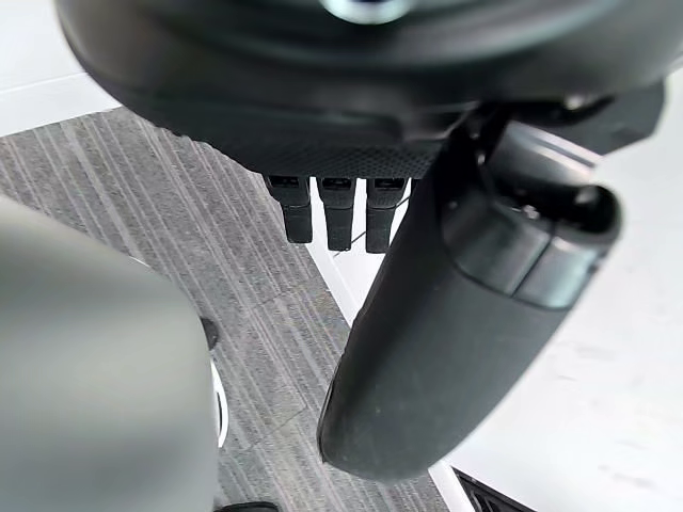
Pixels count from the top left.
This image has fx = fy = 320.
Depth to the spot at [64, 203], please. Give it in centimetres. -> approx. 54.1 centimetres
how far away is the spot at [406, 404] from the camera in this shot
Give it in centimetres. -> approx. 6.2 centimetres
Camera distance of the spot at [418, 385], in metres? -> approx. 0.059 metres
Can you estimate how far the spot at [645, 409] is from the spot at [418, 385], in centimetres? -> approx. 27.2 centimetres
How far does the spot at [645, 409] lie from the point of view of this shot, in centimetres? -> approx. 22.8 centimetres
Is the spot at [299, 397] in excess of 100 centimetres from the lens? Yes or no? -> no
